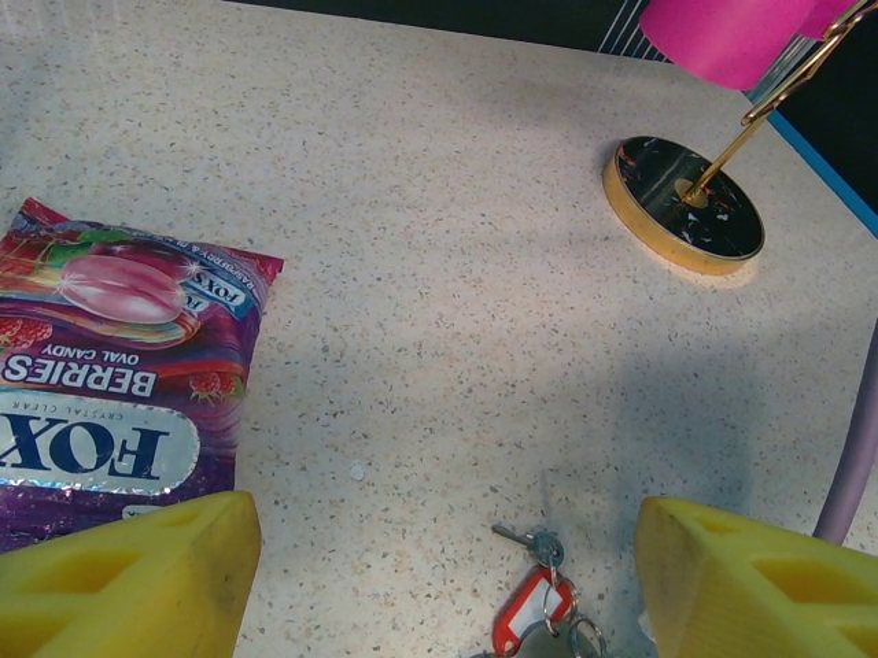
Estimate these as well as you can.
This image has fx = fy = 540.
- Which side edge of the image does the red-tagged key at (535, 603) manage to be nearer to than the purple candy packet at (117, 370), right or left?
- Right.
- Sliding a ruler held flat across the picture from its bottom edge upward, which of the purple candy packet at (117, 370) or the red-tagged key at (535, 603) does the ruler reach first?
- The red-tagged key.
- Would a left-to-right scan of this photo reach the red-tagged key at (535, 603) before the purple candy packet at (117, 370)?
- No.
